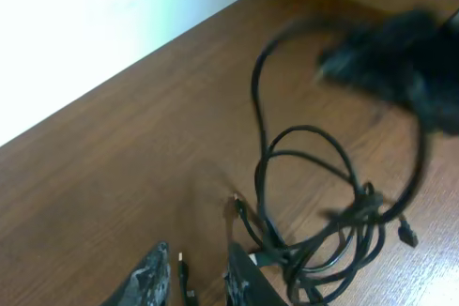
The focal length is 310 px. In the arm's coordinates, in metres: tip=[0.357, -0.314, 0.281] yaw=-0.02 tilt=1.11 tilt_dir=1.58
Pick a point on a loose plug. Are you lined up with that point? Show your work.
Loose plug: pixel (408, 231)
Spot straight below the gripper: below the image
Error right in the image ≈ 0.253 m
Error up in the image ≈ 0.126 m
Image right, in the arm's axes = (cos(yaw), sin(yaw)) = (cos(-0.02), sin(-0.02)) = (1.000, -0.020)
Image up, in the arm's axes = (-sin(yaw), cos(yaw)) = (0.020, 1.000)
Move = error right · image right + error up · image up = 0.253 · (1.000, -0.020) + 0.126 · (0.020, 1.000) = (0.256, 0.121) m
Goal = tip + move = (0.357, -0.314) + (0.256, 0.121) = (0.613, -0.193) m
Length of the move = √(0.256² + 0.121²) = 0.283 m
Lined up (within 0.02 m)? 0.283 ≥ 0.02, so no
